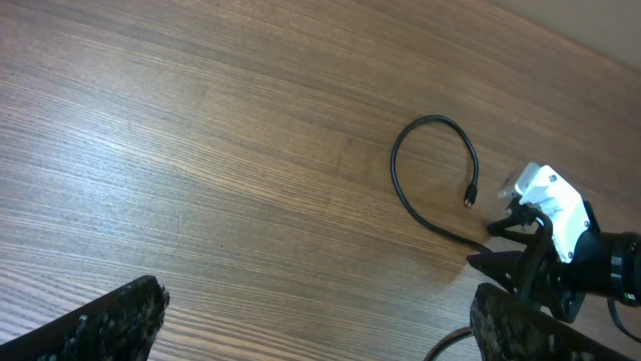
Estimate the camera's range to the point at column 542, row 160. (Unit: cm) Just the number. 44.1
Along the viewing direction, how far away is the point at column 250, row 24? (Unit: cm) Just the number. 38.0
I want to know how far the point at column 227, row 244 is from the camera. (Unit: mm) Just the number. 323
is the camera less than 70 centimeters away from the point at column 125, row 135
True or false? True.
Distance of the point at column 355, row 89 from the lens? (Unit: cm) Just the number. 39.5
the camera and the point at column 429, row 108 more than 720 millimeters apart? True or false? False.
